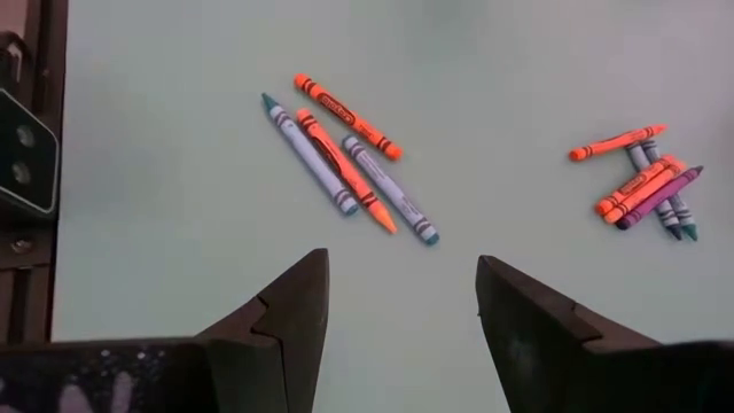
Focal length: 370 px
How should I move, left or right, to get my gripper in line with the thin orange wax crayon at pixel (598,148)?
right
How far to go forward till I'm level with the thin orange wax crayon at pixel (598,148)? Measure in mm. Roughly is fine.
179
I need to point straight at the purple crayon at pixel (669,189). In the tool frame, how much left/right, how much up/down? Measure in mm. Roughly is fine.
209 to the right; 27 down
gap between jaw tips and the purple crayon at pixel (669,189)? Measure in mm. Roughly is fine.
267
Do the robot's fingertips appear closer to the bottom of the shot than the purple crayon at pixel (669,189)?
yes
